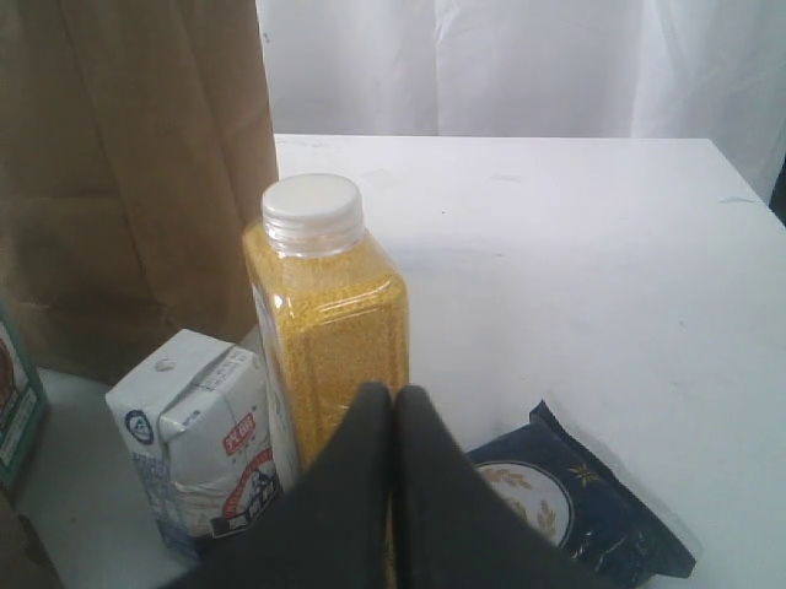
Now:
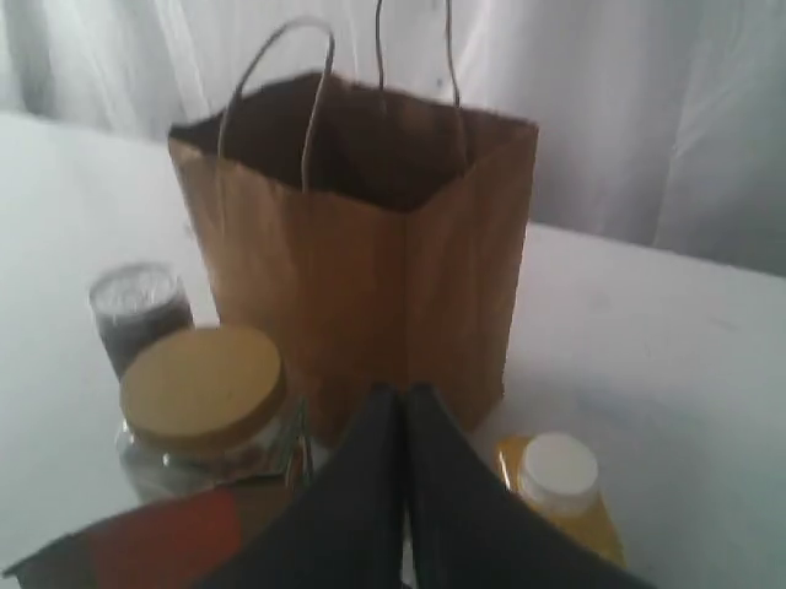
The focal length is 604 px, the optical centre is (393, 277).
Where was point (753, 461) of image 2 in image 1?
[567, 266]
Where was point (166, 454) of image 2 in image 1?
out of view
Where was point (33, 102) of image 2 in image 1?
out of view
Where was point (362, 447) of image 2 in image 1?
on the gripper
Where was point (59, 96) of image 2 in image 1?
out of view
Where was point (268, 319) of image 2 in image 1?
out of view
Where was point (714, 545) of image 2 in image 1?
[545, 339]
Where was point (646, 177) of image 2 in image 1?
[418, 68]
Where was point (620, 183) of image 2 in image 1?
[396, 82]
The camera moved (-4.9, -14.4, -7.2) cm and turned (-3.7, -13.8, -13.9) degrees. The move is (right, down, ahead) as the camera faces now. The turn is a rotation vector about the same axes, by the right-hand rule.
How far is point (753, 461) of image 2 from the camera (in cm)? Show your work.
Match in image 1: (567, 266)
Lens distortion: small
Corrected for the turn = (567, 266) rotated by (3.7, 13.8, 13.9) degrees = (741, 290)
Disparity in y = 290 - 461 = -171 px
Pixels from centre = 290 - 277 = 13 px
Depth = (focal length * move down - pixels from centre * move ahead) / disparity = (604 * (-14.4) - 13 * (-7.2)) / (-171) = (-8697.6 - (-93.6)) / (-171) = -8604 / (-171) = 50.3 cm
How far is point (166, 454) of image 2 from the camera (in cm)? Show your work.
Match in image 1: out of view, so can't triangulate
Depth ≈ 33.4 cm
